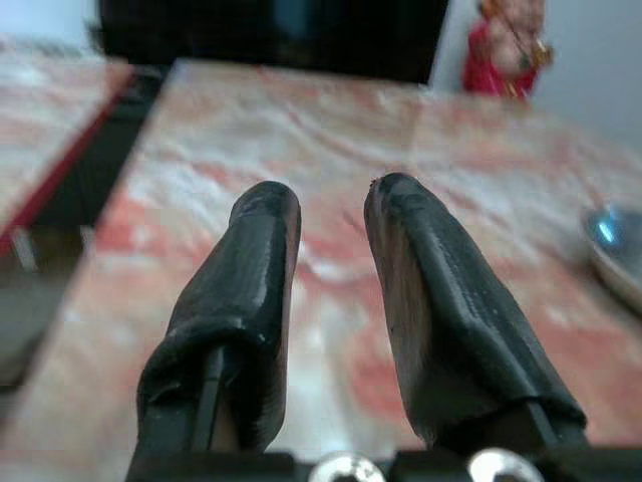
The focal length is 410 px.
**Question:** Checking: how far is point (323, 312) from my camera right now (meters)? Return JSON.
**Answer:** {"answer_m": 0.232}

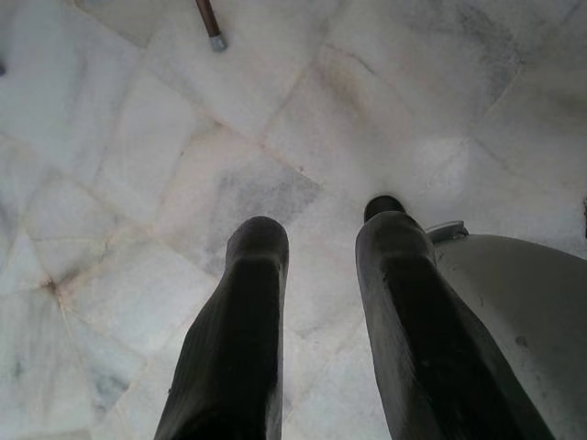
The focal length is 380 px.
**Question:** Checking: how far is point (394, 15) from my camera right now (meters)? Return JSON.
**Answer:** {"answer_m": 0.552}

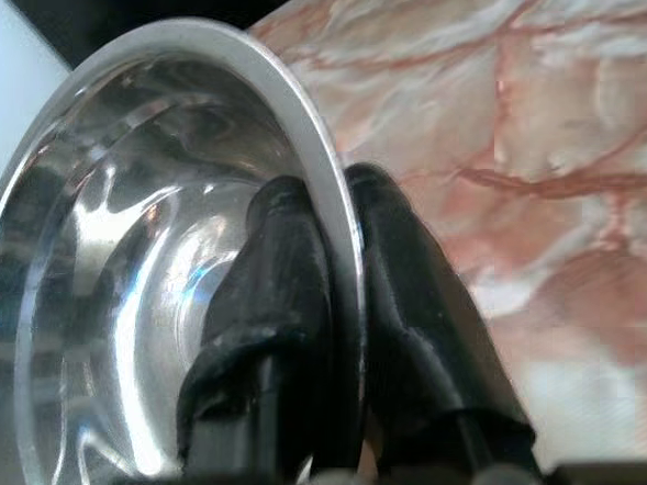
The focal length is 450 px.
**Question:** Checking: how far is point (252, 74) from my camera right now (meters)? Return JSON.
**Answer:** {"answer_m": 0.084}

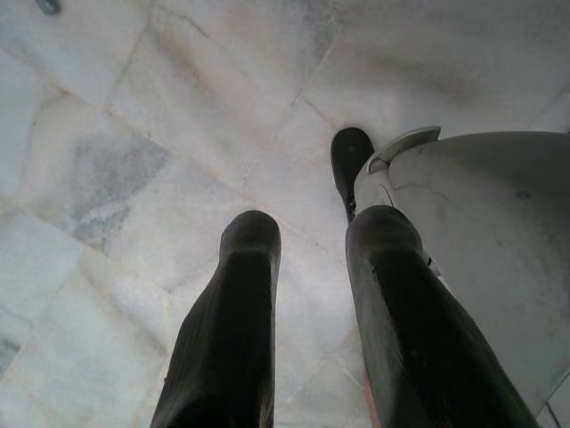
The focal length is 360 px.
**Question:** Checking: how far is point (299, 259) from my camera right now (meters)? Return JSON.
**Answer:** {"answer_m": 0.611}

